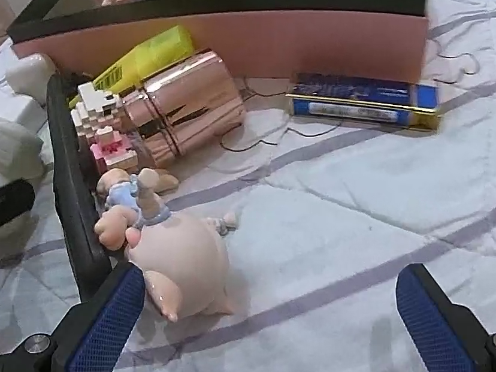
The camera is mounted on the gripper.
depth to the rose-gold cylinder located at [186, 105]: 6.5 in
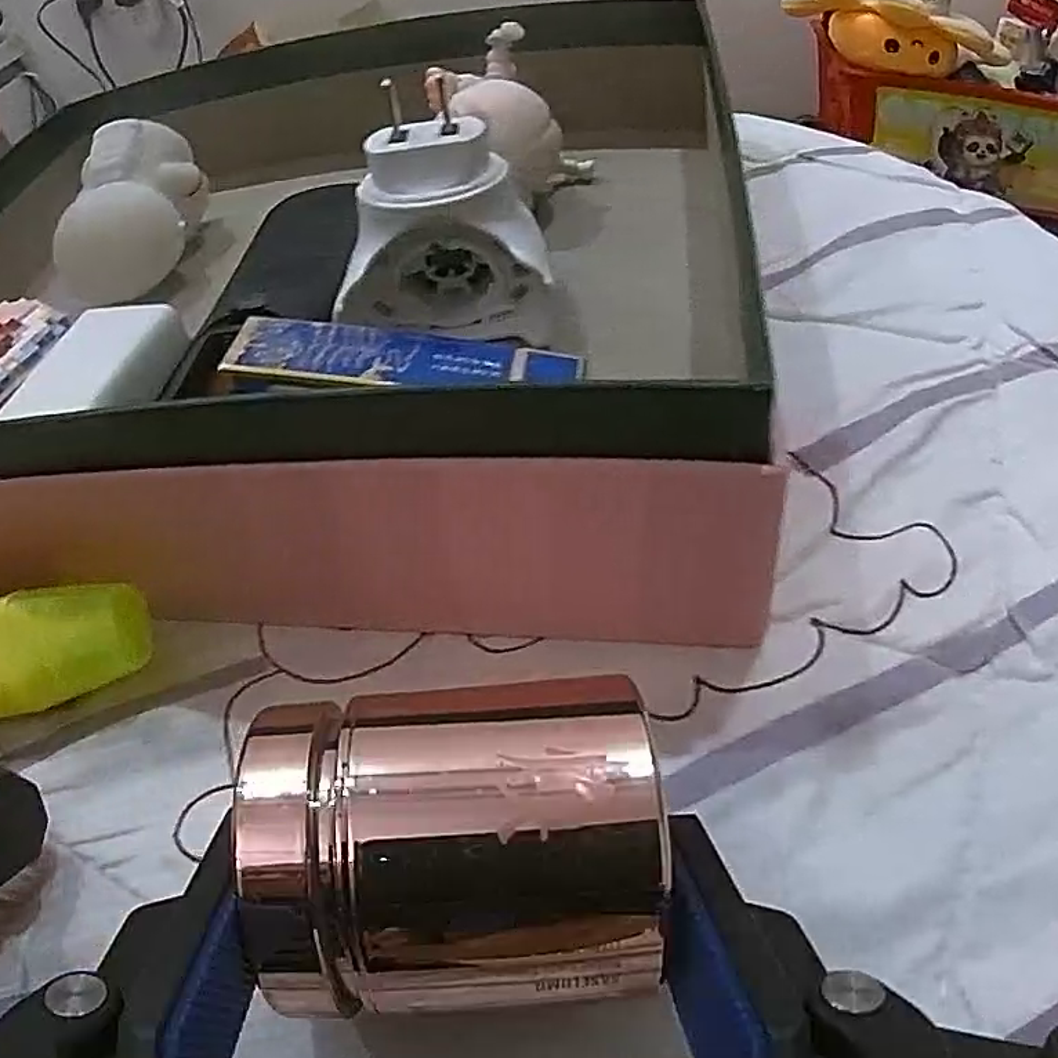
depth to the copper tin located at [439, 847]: 3.9 in
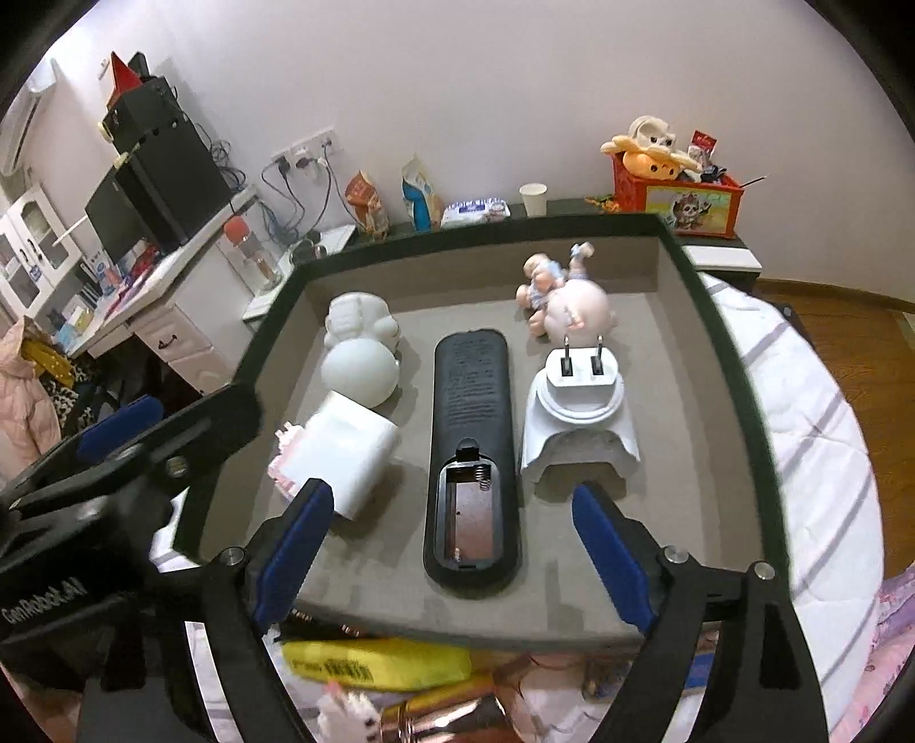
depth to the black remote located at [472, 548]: 5.7 in
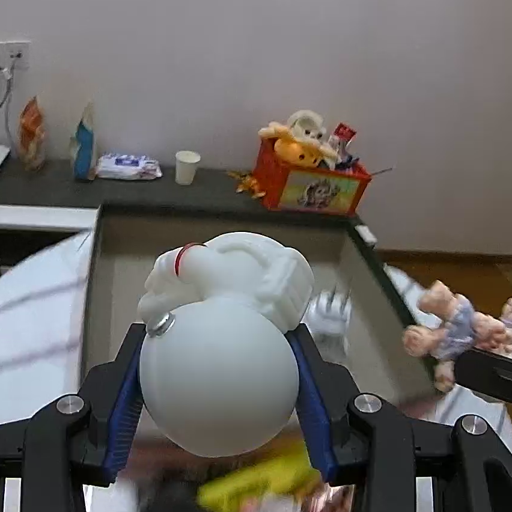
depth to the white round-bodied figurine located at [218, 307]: 3.8 in
